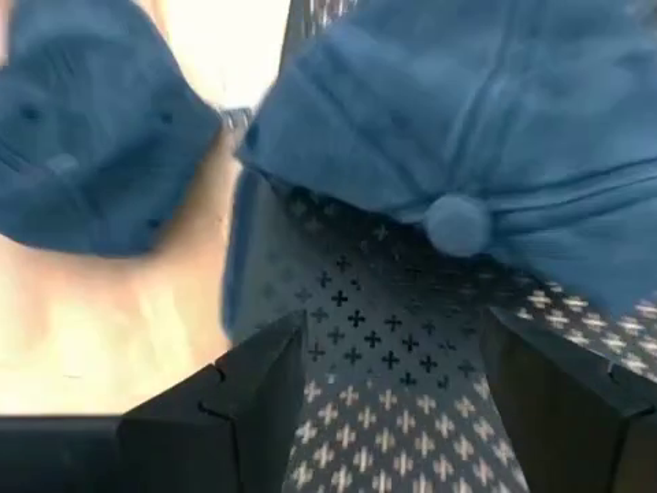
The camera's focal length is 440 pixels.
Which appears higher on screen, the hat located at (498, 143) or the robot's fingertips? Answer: The hat located at (498, 143).
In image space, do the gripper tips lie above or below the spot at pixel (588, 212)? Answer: Below.
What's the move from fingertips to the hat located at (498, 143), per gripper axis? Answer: Right by 27 mm; up by 42 mm; forward by 19 mm.
